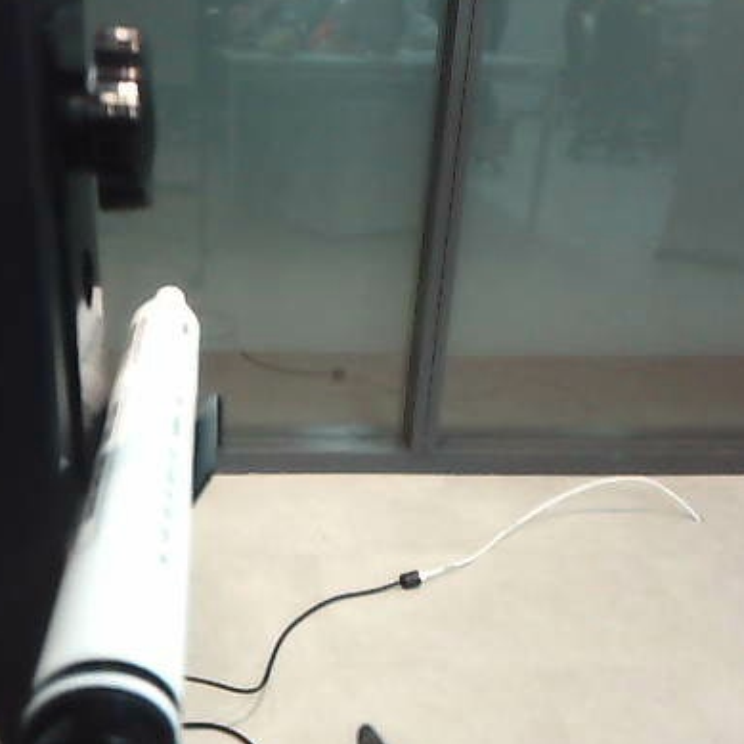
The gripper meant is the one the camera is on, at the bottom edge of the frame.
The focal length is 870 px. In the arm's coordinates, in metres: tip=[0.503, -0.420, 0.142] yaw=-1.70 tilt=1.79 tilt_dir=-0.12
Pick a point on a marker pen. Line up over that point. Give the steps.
Marker pen: at (131, 519)
Where the gripper would land: (178, 737)
Error right in the picture: about -0.008 m
Error up in the picture: about 0.018 m
Picture right, in the arm's axes = (cos(yaw), sin(yaw)) = (cos(-1.70), sin(-1.70)) = (-0.129, -0.992)
Picture up, in the arm's axes = (-sin(yaw), cos(yaw)) = (0.992, -0.129)
Move = error right * picture right + error up * picture up = -0.008 * (-0.129, -0.992) + 0.018 * (0.992, -0.129) = (0.019, 0.006) m
Goal = tip + move = (0.503, -0.420) + (0.019, 0.006) = (0.522, -0.414) m
Distance to move = sqrt(0.019^2 + 0.006^2) = 0.01992 m
Lined up to begin with (within 0.02 m)? 0.01992 < 0.02, so yes
